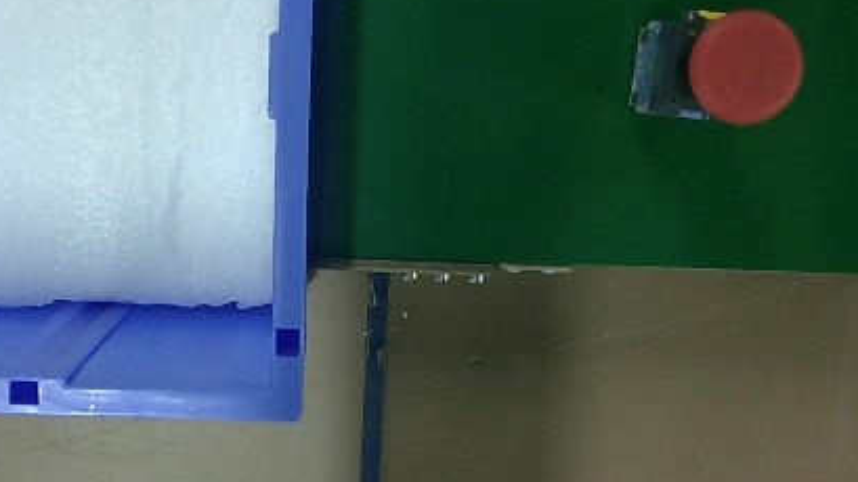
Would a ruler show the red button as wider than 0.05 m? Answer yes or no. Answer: no
